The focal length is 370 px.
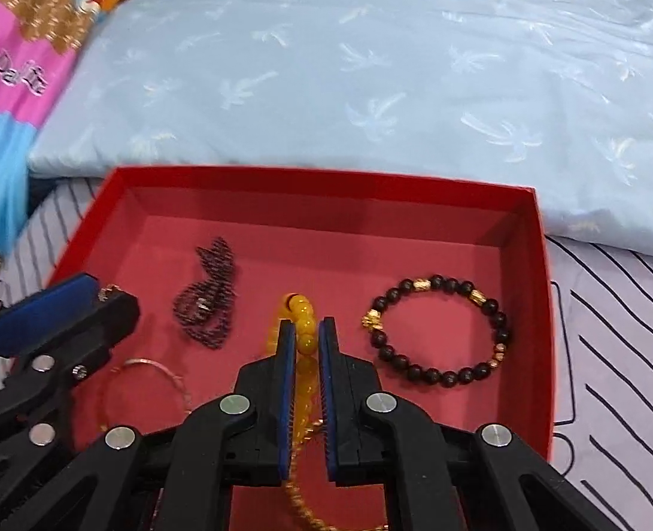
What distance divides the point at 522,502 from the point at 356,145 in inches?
7.41

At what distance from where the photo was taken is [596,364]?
148 mm

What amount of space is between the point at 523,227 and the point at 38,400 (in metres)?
0.20

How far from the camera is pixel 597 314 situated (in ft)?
0.53

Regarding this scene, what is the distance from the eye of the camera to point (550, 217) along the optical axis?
169 mm

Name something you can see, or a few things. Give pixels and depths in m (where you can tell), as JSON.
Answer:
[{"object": "dark bead bracelet", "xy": [438, 335]}, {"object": "red tray", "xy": [537, 317], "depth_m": 0.131}, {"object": "yellow bead bracelet", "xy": [300, 312]}]

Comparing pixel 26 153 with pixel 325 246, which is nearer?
pixel 325 246

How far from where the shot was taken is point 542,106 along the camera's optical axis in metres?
0.20

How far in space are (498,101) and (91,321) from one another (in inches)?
9.86

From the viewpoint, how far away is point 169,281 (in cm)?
20.8

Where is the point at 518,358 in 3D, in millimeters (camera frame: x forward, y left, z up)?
(144, -84, -42)

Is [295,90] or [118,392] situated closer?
[118,392]

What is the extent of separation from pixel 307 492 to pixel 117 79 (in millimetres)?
373

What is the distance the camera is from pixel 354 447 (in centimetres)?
7.3

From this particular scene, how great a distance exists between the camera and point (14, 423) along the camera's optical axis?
0.07 metres

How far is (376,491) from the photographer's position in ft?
0.45

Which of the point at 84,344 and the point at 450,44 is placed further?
the point at 450,44

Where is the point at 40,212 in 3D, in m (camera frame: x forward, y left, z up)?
(0.266, 0.264, 0.045)
